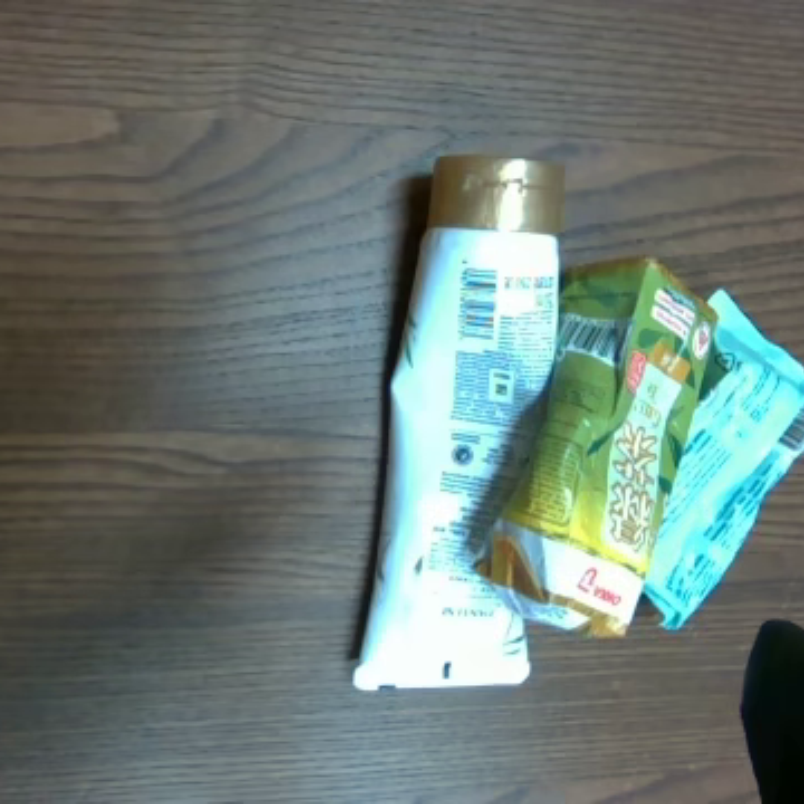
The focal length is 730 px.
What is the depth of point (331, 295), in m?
0.292
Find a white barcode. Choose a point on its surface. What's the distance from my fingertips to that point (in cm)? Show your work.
Where the fingertips would meet: at (346, 661), depth ≈ 9.5 cm
White barcode: at (476, 280), depth ≈ 25.7 cm
Ahead = object depth - fingertip depth = 25.7 - 9.5 = 16.2 cm
Right of the fingertips ≈ 4.5 cm
Down from the fingertips ≈ -7.8 cm
Straight-line distance = sqrt(ahead^2 + right^2 + down^2) = sqrt(16.2^2 + 4.5^2 + (-7.8)^2) = 18.5 cm
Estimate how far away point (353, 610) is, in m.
0.304
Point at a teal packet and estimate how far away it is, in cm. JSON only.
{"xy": [769, 420], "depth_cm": 29.3}
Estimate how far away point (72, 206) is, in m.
0.274
